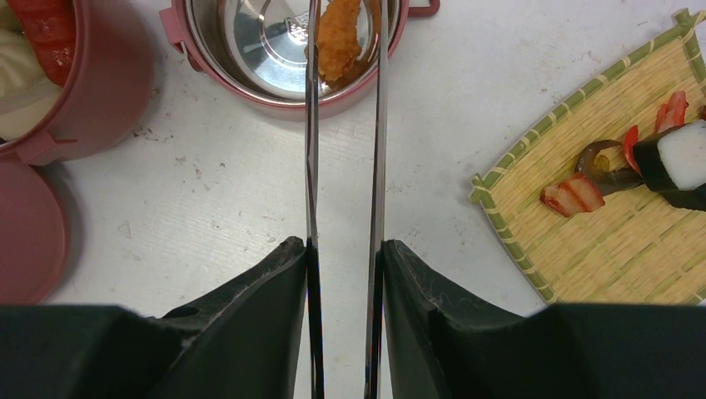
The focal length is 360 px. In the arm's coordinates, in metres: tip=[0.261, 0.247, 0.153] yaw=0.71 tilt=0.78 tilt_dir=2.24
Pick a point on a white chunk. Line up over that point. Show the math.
White chunk: at (683, 145)
Going straight down, the gripper lands at: (339, 204)
Offset right in the image: about 0.241 m
Offset up in the image: about 0.046 m
Image right, in the arm's axes = (cos(yaw), sin(yaw)) = (cos(0.71), sin(0.71)) = (0.758, 0.652)
Image up, in the arm's axes = (-sin(yaw), cos(yaw)) = (-0.652, 0.758)
Move = offset right * image right + offset up * image up = 0.241 * (0.758, 0.652) + 0.046 * (-0.652, 0.758) = (0.153, 0.192) m
Goal = tip + move = (0.261, 0.247) + (0.153, 0.192) = (0.414, 0.439) m
Length of the move = sqrt(0.153^2 + 0.192^2) = 0.246 m
Lined up already (within 0.02 m)? 0.246 >= 0.02, so no
